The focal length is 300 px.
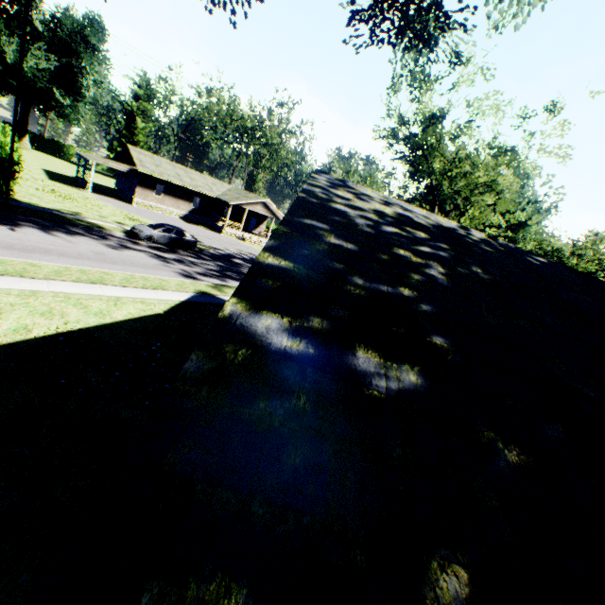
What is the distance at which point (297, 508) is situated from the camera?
43.9 inches

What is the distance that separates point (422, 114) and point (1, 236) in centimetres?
2588

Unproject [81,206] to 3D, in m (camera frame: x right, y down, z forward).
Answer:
(-19.77, -8.59, 27.09)

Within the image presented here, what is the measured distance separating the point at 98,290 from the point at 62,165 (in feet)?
180

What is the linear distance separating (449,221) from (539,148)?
19.2m

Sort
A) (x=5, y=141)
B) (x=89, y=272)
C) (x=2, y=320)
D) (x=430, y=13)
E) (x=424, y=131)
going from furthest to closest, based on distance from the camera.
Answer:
(x=5, y=141) > (x=424, y=131) > (x=430, y=13) > (x=89, y=272) > (x=2, y=320)

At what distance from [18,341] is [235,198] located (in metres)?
37.0

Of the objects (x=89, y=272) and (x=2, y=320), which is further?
(x=89, y=272)

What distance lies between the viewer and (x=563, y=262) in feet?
154

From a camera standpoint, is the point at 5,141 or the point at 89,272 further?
the point at 5,141

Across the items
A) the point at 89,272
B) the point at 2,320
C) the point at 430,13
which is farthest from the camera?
the point at 430,13

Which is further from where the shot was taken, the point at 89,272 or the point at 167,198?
the point at 167,198

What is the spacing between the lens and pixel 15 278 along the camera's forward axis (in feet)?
36.9

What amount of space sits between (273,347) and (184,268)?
66.9ft

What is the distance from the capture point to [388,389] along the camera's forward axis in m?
1.76

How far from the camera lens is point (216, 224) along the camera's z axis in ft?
141

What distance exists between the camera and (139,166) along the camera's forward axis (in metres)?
35.9

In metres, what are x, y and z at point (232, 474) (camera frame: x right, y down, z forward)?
(-0.26, 0.64, 1.14)

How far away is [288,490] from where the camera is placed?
3.79 feet

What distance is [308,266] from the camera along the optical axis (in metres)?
2.65

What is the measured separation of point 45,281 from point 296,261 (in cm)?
1363

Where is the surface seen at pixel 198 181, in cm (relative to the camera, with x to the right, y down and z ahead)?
(-1477, -1720, 4316)

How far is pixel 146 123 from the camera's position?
201 ft
